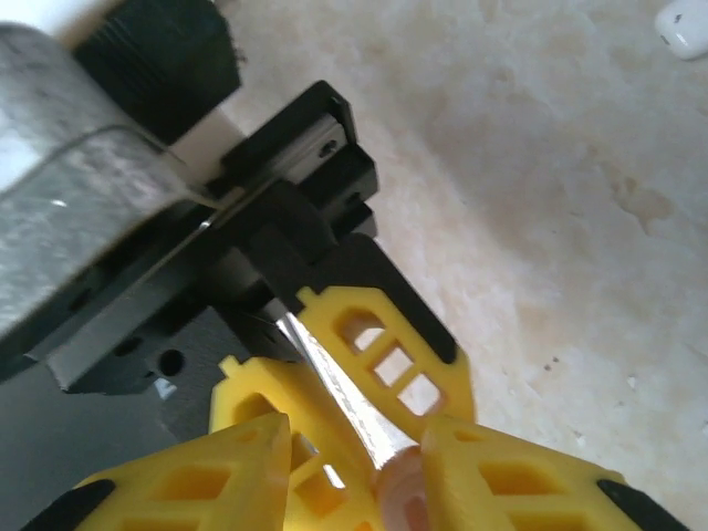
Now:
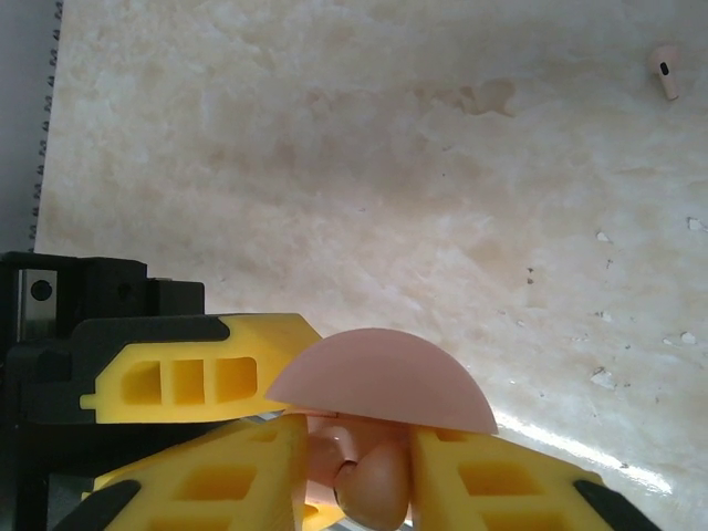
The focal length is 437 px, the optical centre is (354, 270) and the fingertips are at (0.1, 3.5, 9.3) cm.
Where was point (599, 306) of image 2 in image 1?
[582, 428]
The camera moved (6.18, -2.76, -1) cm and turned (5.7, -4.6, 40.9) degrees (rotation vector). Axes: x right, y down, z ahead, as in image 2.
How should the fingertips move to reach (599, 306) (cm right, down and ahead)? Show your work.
In image 1: (582, 428)
Lens distortion: small
With the camera's turn undone = (582, 428) rotated by (-5.7, 4.6, -40.9) degrees = (700, 267)
Disparity in x = 700 − 599 = 101 px
Pixels from centre = 700 − 354 = 346 px
Depth = (focal length × move right − pixels from centre × move ahead) ÷ disparity = (437 × 6.18 − 346 × (-1)) ÷ 101 = (2700.66 − (-346)) ÷ 101 = 3046.66 ÷ 101 = 30.2 cm
Right of the camera ≈ 17.1 cm
Down from the camera ≈ 2.6 cm
Offset = (right, down, depth) − fingertips = (17.1, 2.6, 30.2) − (0.1, 3.5, 9.3) = (17.0, -0.9, 20.9) cm
If I closed now, would that point be between the fingertips? no
